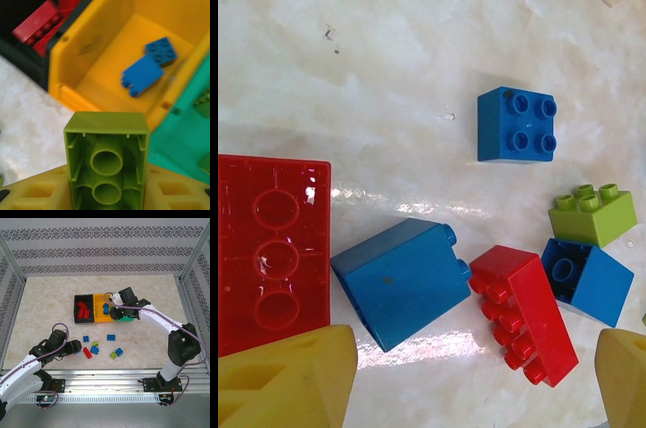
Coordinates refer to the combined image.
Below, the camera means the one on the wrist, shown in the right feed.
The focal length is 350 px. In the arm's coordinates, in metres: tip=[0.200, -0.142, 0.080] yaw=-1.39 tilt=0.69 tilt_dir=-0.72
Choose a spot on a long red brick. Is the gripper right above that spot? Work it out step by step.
Long red brick: at (272, 254)
Spot straight below the gripper: (418, 308)
Error right in the image ≈ -0.045 m
Error up in the image ≈ 0.021 m
Image right, in the arm's axes = (cos(yaw), sin(yaw)) = (cos(-1.39), sin(-1.39)) = (0.180, -0.984)
Image up, in the arm's axes = (-sin(yaw), cos(yaw)) = (0.984, 0.180)
Move = error right × image right + error up × image up = -0.045 × (0.180, -0.984) + 0.021 × (0.984, 0.180) = (0.013, 0.048) m
New position = tip + move = (0.200, -0.142) + (0.013, 0.048) = (0.213, -0.094) m
Length of the move = √(0.013² + 0.048²) = 0.050 m
Lined up (within 0.02 m)? 0.050 ≥ 0.02, so no
